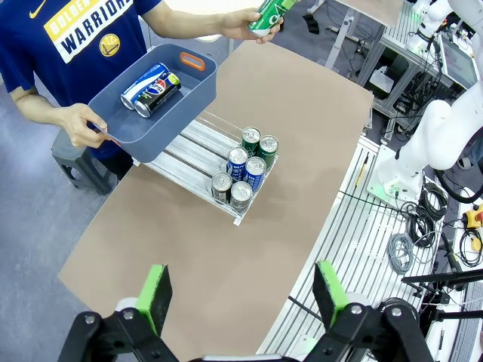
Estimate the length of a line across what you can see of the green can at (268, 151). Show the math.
Physical size ~ 4.7 cm
Edges: (259, 149), (276, 153)
Size in the image = sqrt((276 - 259)**2 + (153 - 149)**2) = 17 px
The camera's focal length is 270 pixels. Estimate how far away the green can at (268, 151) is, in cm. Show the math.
Depth = focal length * physical size / size in the image = 270 * 4.7 / 17 = 74.6 cm
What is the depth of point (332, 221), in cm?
91.8
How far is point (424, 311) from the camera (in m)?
0.791
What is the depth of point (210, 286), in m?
0.688
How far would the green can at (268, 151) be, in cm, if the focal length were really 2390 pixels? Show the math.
Depth = focal length * physical size / size in the image = 2390 * 4.7 / 17 = 660.8 cm
